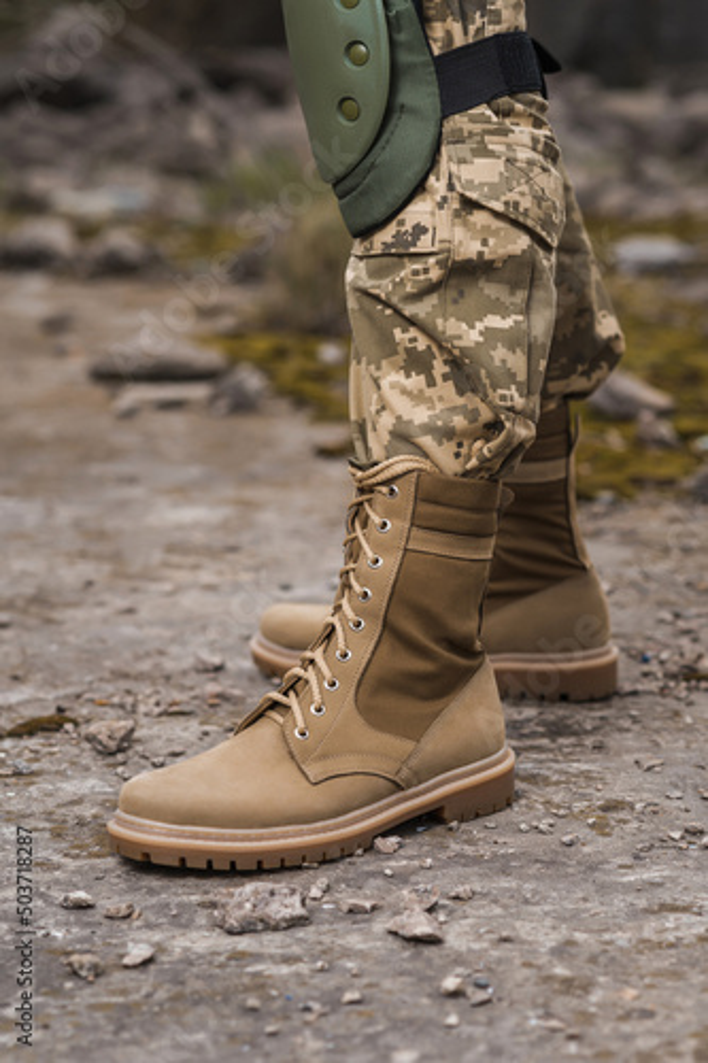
Input: Where along the depth axis is the lugged rubber sole at <322, 834>, counting from the camera?
A. 0.88 m
B. 1.52 m
C. 2.63 m
D. 0.51 m
Output: B
Input: How far are the boot shaft at <541, 517> and the lugged rubber sole at <322, 834> from each other?
A. 0.18 m
B. 0.27 m
C. 0.61 m
D. 0.41 m
Output: D
Input: Longest side of the lugged rubber sole at <322, 834> — how long?
A. 0.55 m
B. 1.05 m
C. 0.15 m
D. 0.29 m
Output: D
